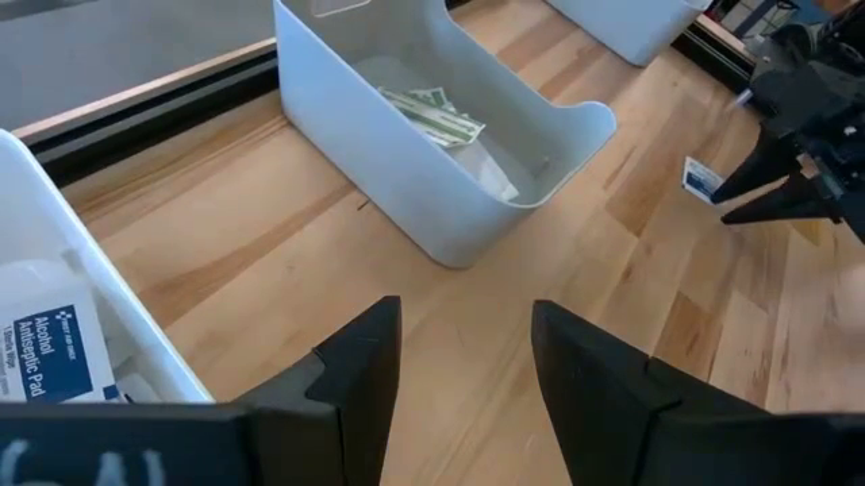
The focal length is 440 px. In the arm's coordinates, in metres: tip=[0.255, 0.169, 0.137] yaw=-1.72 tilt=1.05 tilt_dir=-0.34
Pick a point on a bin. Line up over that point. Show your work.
Bin: at (358, 46)
Spot straight below the gripper: (371, 451)
Gap right in the image ≈ -0.045 m
Gap up in the image ≈ 0.273 m
Image right, in the arm's axes = (cos(yaw), sin(yaw)) = (cos(-1.72), sin(-1.72)) = (-0.149, -0.989)
Image up, in the arm's axes = (-sin(yaw), cos(yaw)) = (0.989, -0.149)
Move = gap right × image right + gap up × image up = -0.045 × (-0.149, -0.989) + 0.273 × (0.989, -0.149) = (0.277, 0.004) m
New position = tip + move = (0.255, 0.169) + (0.277, 0.004) = (0.532, 0.173) m
Distance to move = √(0.277² + 0.004²) = 0.277 m
Lined up before moving (within 0.02 m)? 0.277 ≥ 0.02, so no
